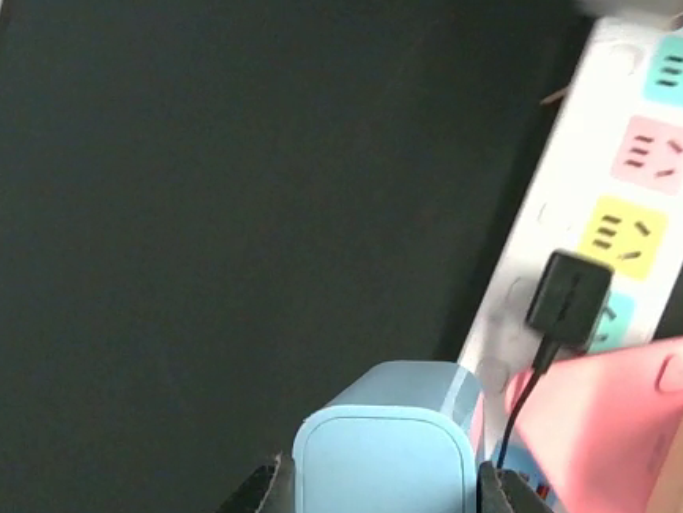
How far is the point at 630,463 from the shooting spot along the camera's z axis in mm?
234

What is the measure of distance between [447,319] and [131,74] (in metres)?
0.285

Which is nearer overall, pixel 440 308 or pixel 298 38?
pixel 440 308

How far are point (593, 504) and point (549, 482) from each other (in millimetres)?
19

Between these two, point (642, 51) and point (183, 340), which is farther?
point (183, 340)

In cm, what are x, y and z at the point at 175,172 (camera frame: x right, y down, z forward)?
(-10.8, -5.4, 41.8)

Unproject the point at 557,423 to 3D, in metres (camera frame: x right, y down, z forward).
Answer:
(0.089, 0.069, 0.246)

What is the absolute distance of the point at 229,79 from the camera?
1.371 feet

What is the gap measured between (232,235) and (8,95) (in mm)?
237

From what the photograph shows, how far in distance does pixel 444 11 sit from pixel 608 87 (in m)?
0.120

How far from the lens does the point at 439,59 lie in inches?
14.41

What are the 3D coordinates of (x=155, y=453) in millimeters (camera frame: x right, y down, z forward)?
(-114, 121, 381)

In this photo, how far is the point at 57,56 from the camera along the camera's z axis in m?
0.481

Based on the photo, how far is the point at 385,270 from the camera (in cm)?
35.1

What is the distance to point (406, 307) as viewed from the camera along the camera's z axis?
13.47 inches

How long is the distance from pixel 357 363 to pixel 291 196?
11.1cm

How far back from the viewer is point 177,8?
1.467 ft

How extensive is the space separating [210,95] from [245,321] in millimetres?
154

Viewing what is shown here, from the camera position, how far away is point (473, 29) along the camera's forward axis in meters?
0.362

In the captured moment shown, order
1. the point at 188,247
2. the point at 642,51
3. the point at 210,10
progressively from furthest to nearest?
the point at 210,10
the point at 188,247
the point at 642,51

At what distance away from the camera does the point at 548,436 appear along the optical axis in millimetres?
246

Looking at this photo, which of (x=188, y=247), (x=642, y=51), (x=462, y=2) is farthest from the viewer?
(x=188, y=247)

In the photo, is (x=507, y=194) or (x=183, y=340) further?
(x=183, y=340)
